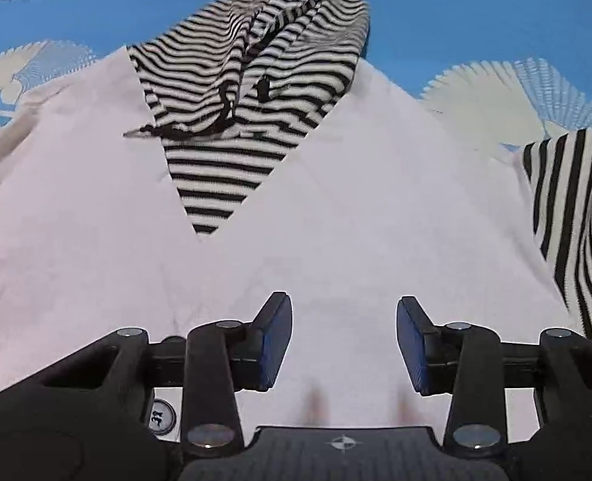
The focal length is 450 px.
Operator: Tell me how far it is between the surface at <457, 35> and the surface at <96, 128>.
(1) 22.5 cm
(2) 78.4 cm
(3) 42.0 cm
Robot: 3
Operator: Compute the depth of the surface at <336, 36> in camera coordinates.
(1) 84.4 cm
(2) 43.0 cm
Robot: 2
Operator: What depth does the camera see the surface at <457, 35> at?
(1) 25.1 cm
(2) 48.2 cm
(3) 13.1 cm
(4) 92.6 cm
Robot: 2
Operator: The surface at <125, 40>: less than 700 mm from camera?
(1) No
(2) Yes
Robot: 2
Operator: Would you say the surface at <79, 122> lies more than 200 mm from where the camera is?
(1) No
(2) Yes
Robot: 2
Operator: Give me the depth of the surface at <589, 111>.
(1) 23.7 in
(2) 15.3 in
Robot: 2
